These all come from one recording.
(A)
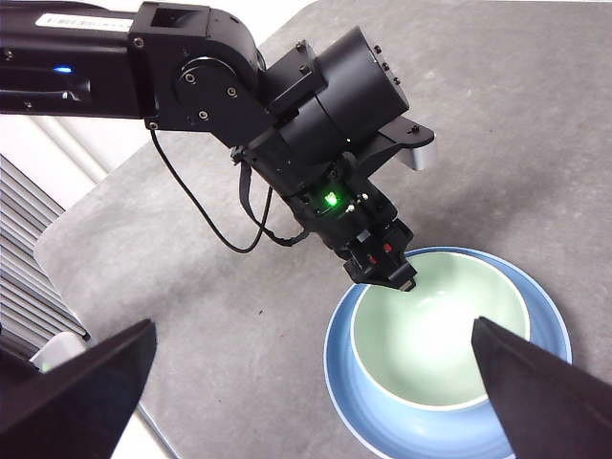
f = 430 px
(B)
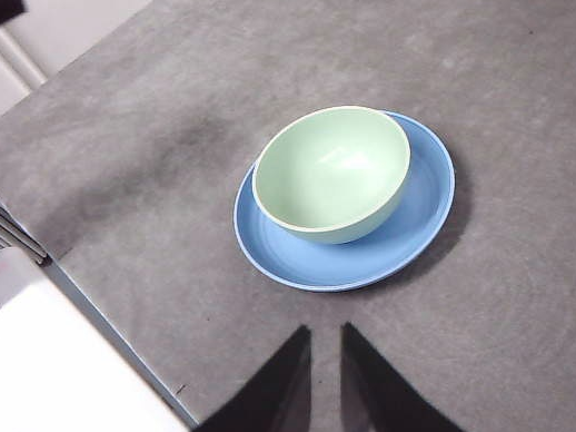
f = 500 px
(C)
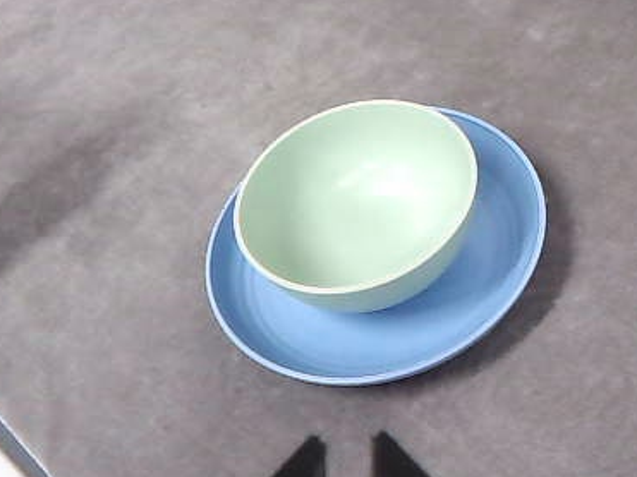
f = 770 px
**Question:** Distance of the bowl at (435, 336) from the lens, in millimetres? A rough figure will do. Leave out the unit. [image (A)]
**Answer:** 389

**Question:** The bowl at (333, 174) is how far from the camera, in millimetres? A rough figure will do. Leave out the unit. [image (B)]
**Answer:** 473

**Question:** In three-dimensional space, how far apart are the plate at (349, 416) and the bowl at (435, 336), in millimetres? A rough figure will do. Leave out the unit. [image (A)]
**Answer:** 104

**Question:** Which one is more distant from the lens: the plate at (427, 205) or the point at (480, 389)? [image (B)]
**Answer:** plate at (427, 205)

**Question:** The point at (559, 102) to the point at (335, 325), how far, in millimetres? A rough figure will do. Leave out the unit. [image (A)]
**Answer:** 385

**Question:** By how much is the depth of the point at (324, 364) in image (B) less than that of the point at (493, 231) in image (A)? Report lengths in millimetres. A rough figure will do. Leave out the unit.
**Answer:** 62

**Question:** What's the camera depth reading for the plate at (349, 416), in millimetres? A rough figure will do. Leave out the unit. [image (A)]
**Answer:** 356

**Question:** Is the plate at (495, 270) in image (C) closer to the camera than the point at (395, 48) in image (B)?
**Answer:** yes

